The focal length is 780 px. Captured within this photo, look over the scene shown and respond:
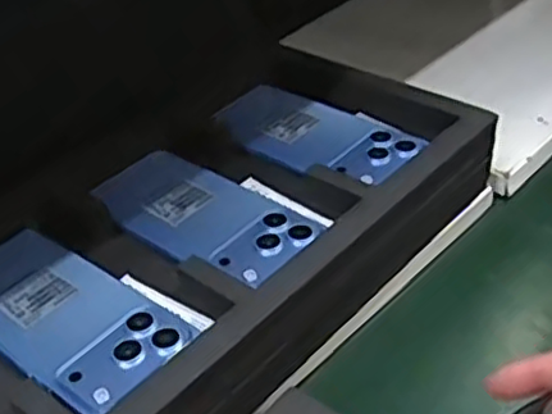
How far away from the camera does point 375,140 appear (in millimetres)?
541

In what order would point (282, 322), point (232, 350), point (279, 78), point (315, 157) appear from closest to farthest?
point (232, 350) → point (282, 322) → point (315, 157) → point (279, 78)

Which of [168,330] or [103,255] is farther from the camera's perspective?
[103,255]

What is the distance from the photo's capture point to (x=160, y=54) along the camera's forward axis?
0.570 m

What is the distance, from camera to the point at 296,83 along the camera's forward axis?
23.81 inches

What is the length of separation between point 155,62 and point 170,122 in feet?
0.161

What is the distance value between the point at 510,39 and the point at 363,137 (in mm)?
261

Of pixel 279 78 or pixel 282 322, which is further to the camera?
pixel 279 78

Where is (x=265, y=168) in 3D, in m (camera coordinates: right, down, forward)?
(-0.007, -0.026, 0.536)

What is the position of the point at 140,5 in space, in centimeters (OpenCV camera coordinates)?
(-10.0, -14.8, 56.7)

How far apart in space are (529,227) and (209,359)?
289 mm

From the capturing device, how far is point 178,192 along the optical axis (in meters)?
0.512

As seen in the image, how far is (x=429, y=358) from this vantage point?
0.509m

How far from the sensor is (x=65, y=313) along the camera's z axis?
428 mm

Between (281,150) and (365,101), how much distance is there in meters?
0.081

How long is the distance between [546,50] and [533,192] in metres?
0.192

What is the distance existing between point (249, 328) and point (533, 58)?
1.434 feet

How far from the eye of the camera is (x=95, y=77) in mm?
528

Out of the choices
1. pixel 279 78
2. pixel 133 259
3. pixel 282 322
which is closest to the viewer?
pixel 282 322

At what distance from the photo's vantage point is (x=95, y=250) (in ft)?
1.603

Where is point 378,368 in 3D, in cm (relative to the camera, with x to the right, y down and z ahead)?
(6.5, 10.2, 49.7)

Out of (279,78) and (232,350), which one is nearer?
(232,350)

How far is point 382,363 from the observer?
0.501 m
